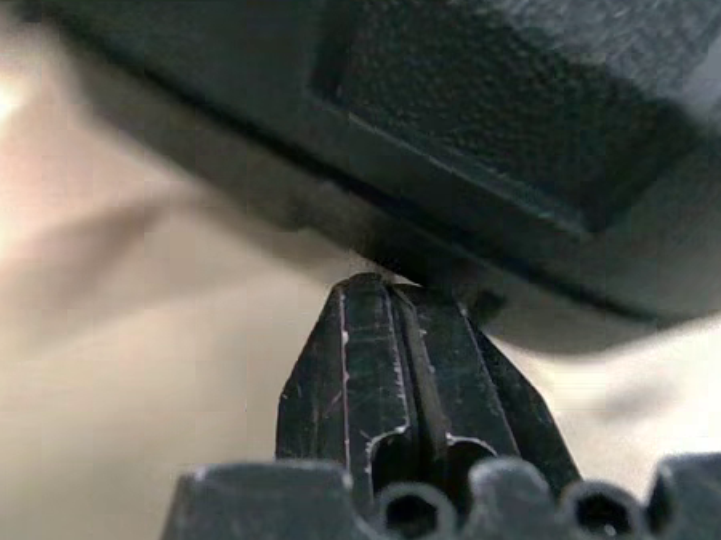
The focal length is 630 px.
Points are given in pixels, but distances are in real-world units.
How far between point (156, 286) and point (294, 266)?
0.070 ft

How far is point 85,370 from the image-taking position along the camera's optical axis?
0.299 ft

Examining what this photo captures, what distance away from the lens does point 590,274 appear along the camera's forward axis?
0.071 metres

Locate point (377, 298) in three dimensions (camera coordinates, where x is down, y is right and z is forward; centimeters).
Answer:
(0.3, 0.2, 7.9)

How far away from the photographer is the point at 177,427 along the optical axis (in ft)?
0.290

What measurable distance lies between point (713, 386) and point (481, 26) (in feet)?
0.246

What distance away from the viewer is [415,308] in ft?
0.256

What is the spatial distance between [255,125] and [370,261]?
2.9cm

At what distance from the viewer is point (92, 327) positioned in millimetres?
94

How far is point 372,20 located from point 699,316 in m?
0.046

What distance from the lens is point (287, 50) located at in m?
0.066

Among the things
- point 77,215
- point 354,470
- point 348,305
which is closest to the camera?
point 354,470

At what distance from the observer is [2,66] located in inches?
4.27

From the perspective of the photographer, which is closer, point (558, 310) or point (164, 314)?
point (558, 310)

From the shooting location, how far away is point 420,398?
0.066 metres

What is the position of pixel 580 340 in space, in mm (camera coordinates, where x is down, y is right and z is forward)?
(9, 28, 79)

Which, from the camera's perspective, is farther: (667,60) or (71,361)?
(71,361)

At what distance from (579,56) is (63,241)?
0.079 m

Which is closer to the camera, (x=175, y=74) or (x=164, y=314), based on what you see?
(x=175, y=74)

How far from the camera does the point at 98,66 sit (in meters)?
0.075

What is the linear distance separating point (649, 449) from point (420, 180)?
0.060 meters

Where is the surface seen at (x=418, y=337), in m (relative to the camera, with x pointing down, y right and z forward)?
(0.008, 0.007, 0.073)

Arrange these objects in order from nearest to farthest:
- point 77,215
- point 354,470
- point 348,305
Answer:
point 354,470 → point 348,305 → point 77,215
